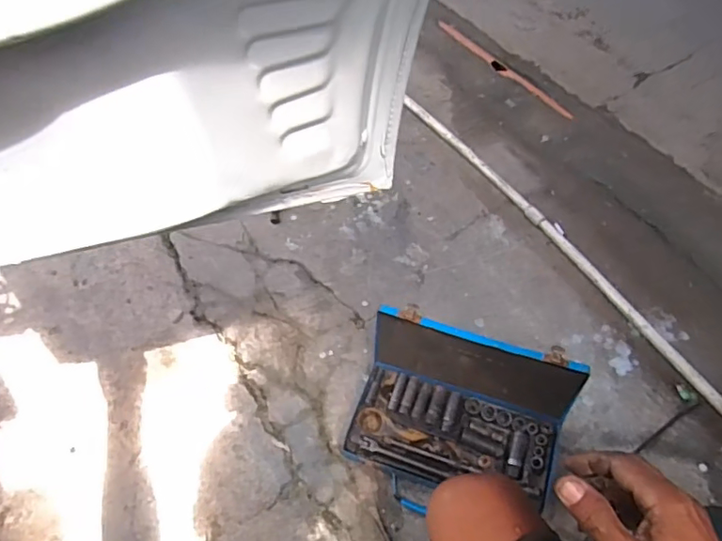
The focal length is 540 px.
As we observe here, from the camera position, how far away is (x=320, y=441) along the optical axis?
834 millimetres

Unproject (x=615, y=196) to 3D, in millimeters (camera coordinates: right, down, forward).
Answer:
(525, -152, 1089)

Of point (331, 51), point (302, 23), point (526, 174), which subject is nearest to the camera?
point (302, 23)

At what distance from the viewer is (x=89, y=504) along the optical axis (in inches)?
32.05

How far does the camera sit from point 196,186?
0.35m

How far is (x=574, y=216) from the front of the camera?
1.08 meters

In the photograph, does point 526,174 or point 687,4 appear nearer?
point 526,174

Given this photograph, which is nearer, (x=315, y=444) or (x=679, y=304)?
(x=315, y=444)

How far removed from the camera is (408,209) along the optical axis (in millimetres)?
1107

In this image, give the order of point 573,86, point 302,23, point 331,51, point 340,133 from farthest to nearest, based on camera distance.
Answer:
point 573,86 > point 340,133 > point 331,51 > point 302,23

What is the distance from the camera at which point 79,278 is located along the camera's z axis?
1.05 m

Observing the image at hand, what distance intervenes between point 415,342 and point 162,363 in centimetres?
43.8

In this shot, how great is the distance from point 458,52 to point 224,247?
2.555 ft

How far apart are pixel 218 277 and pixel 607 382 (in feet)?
2.32

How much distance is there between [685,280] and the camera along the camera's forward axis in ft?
3.18

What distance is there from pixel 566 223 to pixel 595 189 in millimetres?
110

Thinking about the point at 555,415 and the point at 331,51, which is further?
the point at 555,415

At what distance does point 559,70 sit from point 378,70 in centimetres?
115.0

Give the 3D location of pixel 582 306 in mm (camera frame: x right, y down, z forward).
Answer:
(395, 64, 943)

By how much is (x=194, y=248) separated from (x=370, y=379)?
0.46 m

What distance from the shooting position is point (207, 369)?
930 mm

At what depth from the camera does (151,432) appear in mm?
871

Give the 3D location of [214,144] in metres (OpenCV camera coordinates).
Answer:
(-0.086, -0.075, 0.334)
